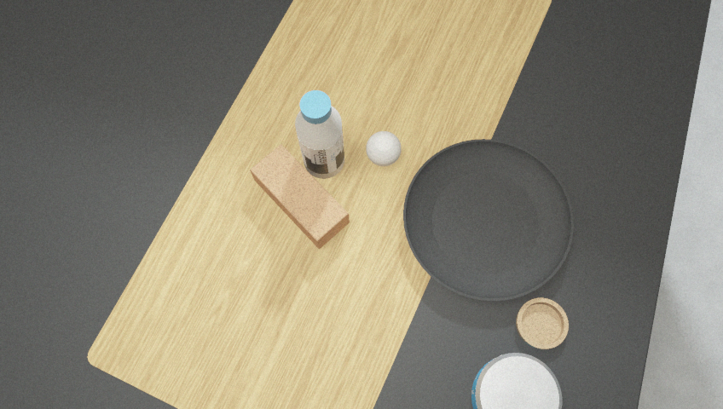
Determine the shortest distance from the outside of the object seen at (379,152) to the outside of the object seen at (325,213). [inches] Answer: 2.5in
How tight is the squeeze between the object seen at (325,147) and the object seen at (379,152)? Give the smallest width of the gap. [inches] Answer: 1.0in
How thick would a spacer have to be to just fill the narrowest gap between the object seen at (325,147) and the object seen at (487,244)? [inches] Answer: 3.2in
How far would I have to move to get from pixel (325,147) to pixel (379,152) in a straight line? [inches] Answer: 3.0in
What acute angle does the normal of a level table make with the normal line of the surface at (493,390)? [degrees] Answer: 0°
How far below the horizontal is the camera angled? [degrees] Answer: 71°
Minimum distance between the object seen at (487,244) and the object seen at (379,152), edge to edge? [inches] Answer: 1.1in
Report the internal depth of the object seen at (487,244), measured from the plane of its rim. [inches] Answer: 0.7in
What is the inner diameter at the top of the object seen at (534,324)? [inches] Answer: 1.7in
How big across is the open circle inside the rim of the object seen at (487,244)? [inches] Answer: 7.0in
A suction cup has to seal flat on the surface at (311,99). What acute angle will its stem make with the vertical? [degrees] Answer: 0°
